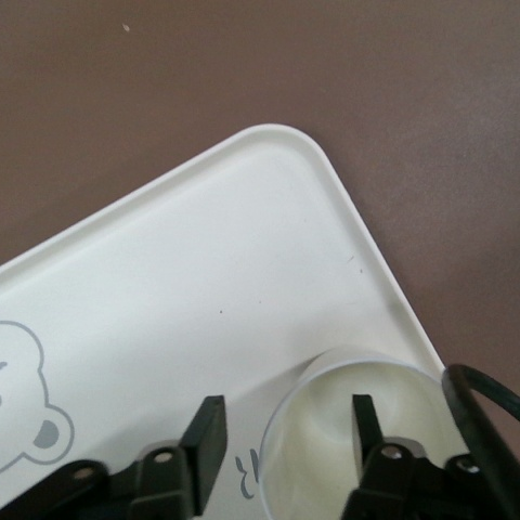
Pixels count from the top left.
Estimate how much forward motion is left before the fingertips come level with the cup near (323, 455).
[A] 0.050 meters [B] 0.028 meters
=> A
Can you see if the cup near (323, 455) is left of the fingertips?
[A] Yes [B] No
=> B
